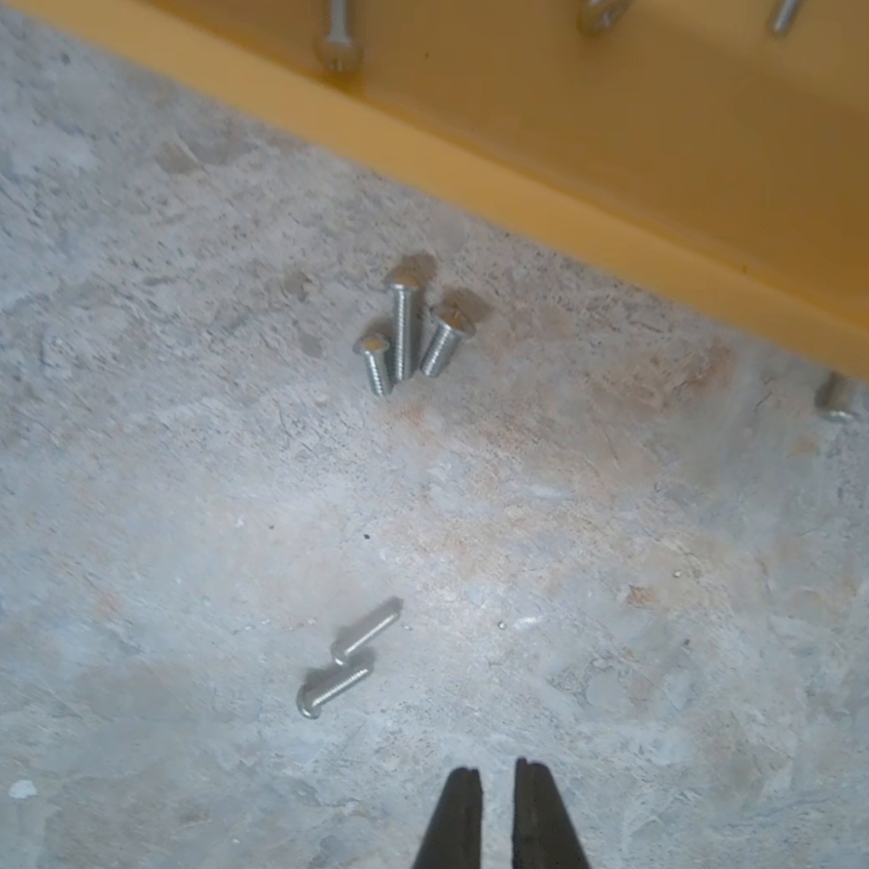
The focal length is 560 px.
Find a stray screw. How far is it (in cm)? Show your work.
Location: (374, 346)
Edge pixels: (366, 334), (391, 390)
Size in the image = √((391 - 366)² + (390 - 334)²) = 61 px
Actual size ≈ 1.4 cm
Depth = focal length · actual size / size in the image = 560 · 1.4 / 61 = 12.9 cm
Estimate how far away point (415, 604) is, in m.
0.165
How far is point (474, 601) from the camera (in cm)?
16.5
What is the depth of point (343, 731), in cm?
17.8
